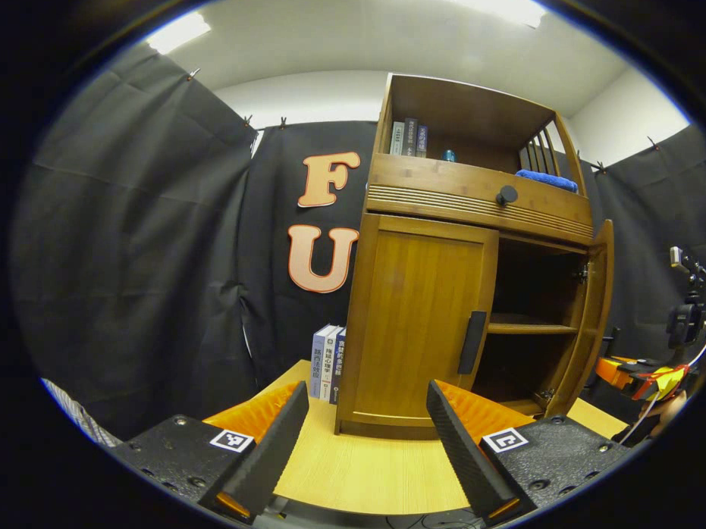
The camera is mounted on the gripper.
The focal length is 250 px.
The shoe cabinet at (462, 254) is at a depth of 0.410 m.
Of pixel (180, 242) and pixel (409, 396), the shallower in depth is pixel (409, 396).
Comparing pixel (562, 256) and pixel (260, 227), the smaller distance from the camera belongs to pixel (562, 256).
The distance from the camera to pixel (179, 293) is 0.729 m.
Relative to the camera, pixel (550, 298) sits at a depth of 0.501 m.
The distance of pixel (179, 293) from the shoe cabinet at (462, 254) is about 0.918 m.
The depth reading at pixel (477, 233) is 0.407 m.
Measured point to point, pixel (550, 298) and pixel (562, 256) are 0.137 m apart.
